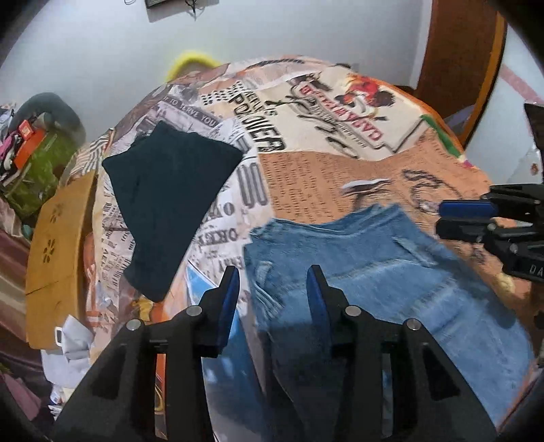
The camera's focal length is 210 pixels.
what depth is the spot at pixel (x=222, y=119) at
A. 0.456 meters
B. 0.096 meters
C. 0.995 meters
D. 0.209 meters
A.
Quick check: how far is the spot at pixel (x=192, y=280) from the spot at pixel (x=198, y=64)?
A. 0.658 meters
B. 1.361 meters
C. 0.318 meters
B.
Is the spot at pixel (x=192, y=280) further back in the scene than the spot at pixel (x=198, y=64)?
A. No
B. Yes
A.
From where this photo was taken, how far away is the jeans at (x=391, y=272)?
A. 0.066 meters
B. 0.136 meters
B.
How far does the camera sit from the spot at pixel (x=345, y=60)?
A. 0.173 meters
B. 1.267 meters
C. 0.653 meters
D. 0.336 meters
B.
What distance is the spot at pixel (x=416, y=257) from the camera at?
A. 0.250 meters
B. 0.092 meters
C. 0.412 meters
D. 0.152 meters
D.
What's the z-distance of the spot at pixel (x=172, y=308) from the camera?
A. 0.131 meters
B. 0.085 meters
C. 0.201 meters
C.
